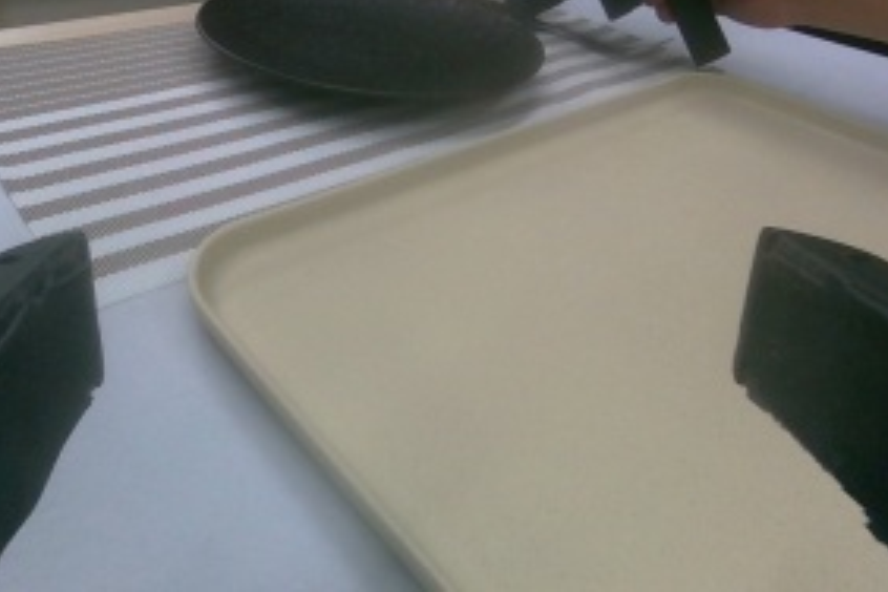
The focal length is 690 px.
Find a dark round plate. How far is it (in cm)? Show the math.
Pixel: (373, 36)
Edges: (199, 17), (543, 56)
Size in the image = √((543 - 199)² + (56 - 17)²) = 346 px
Actual size ≈ 20.5 cm
Distance from the camera = focal length · actual size / size in the image = 690 · 20.5 / 346 = 40.9 cm
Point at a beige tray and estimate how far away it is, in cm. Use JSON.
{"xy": [473, 313], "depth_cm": 23.6}
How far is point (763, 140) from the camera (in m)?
0.377
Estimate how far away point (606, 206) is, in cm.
30.4
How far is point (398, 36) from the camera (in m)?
0.451
